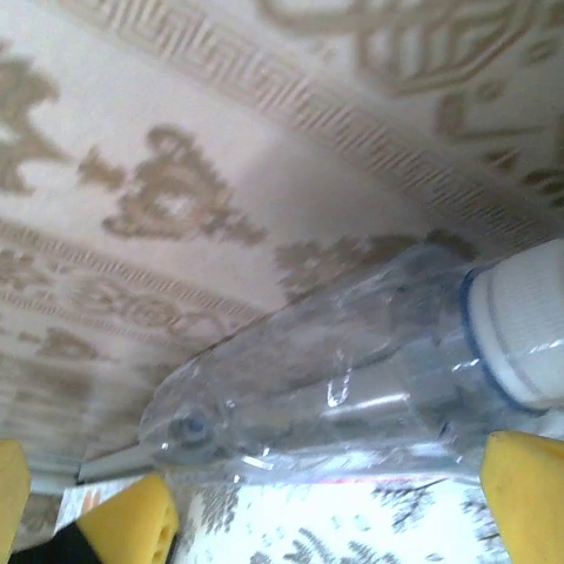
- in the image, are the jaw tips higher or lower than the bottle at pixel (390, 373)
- lower
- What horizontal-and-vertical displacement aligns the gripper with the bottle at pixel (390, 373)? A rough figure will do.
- 1 inch right, 0 inches up
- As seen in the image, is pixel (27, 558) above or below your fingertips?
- below
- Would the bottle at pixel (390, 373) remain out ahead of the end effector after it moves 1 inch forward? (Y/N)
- N
